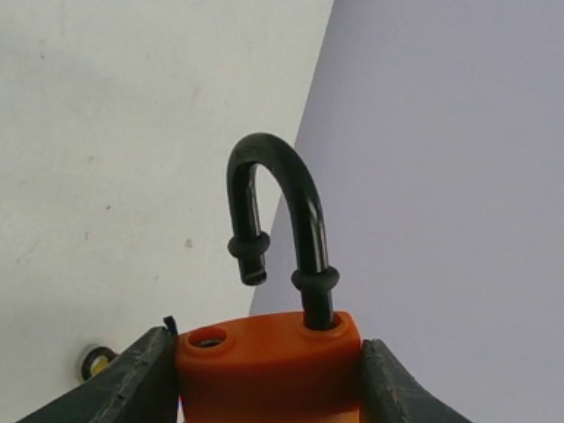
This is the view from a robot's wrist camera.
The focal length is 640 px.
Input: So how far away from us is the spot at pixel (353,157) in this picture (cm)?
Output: 81.1 cm
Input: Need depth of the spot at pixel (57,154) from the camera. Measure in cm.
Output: 44.1 cm
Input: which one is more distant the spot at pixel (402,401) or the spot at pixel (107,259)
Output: The spot at pixel (107,259)
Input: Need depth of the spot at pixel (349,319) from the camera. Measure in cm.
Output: 14.5 cm
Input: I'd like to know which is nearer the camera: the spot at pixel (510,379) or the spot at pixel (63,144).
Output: The spot at pixel (63,144)
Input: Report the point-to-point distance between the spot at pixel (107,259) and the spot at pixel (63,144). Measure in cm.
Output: 11.1 cm
